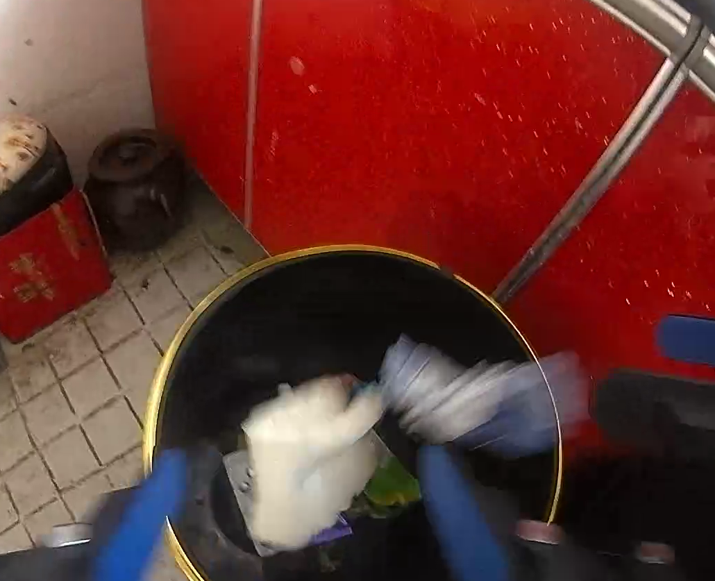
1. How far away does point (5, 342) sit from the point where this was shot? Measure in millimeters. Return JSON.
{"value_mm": 636}
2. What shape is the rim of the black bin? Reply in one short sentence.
The rim of the bin is round.
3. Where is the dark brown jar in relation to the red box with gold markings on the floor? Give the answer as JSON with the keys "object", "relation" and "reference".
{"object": "dark brown jar", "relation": "next to", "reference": "red box"}
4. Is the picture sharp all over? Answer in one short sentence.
No, the blue and white item on the right and the gripper's fingers are blurred by motion.
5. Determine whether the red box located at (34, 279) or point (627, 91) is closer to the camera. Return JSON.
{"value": "point (627, 91)"}
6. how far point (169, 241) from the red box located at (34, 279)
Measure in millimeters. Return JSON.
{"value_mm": 316}
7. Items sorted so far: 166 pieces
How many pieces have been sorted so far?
166 pieces
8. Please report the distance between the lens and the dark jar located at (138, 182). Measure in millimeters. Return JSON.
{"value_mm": 691}
